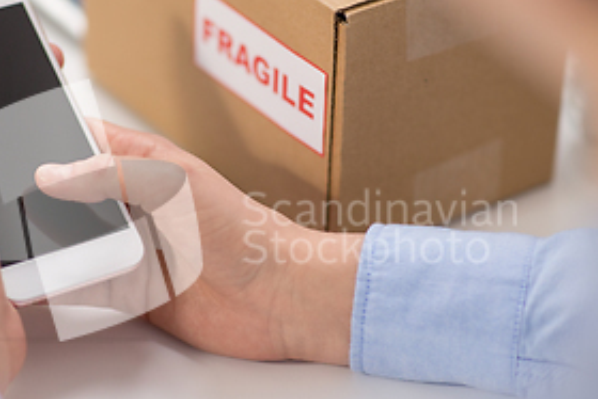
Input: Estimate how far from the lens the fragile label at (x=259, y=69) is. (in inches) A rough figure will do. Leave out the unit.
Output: 25
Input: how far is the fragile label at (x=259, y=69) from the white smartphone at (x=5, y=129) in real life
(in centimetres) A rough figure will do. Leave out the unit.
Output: 12
